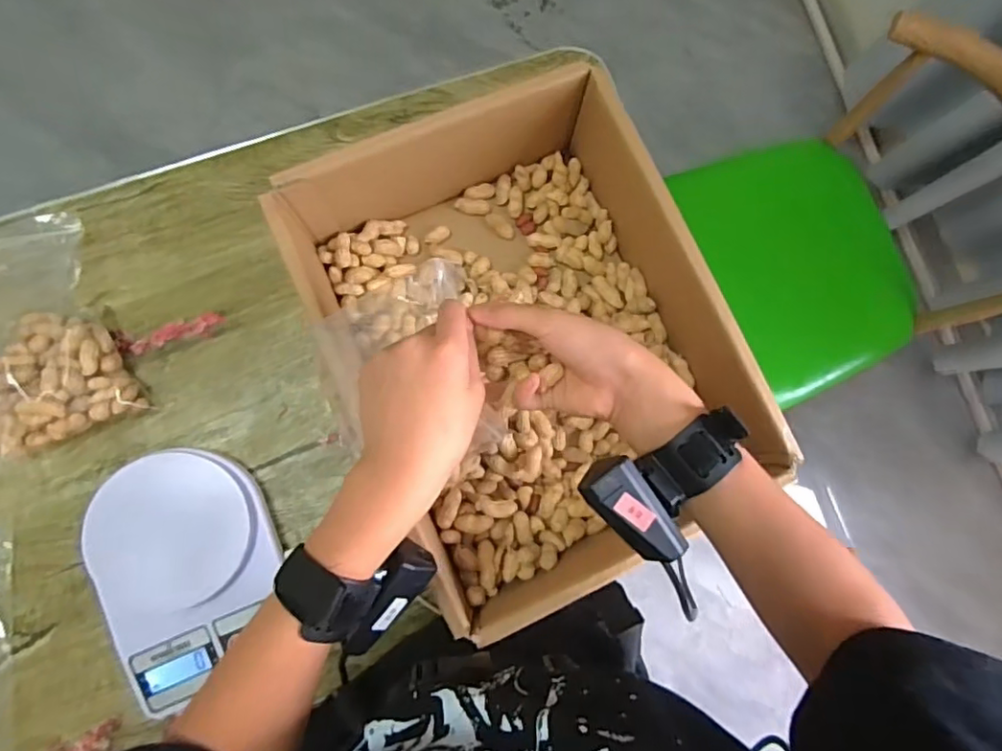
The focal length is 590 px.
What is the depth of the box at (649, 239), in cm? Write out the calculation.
Edges: (432, 113), (635, 566)
Real size ~ 44.4 cm
Size in pixels = sqrt((635 - 432)**2 + (566 - 113)**2) = 496 px
Depth = focal length * real size / size in pixels = 590 * 44.4 / 496 = 52.8 cm
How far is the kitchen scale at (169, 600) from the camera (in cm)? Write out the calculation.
Edges: (118, 469), (199, 688)
Real size ~ 20.7 cm
Size in pixels = sqrt((199 - 118)**2 + (688 - 469)**2) = 233 px
Depth = focal length * real size / size in pixels = 590 * 20.7 / 233 = 52.4 cm
